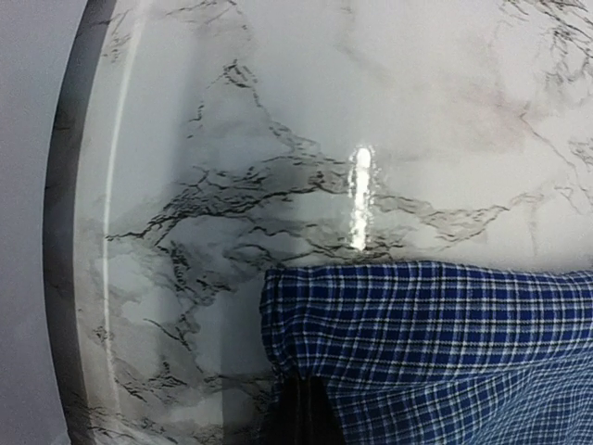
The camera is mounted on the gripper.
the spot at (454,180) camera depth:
11 cm
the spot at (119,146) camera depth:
11 cm
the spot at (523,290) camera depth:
10 cm
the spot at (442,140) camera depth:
10 cm
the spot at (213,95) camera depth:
10 cm
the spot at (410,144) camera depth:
10 cm
